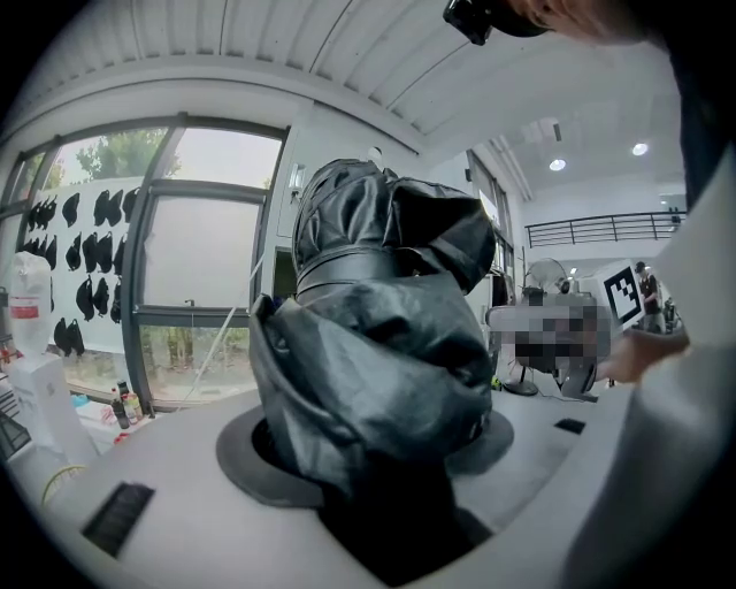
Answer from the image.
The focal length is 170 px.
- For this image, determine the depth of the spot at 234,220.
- 96.9 centimetres
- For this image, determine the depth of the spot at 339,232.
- 8.7 centimetres
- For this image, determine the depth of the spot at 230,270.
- 98.6 centimetres
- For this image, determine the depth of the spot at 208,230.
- 88.1 centimetres
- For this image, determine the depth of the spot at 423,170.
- 150.9 centimetres
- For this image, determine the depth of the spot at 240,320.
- 99.7 centimetres
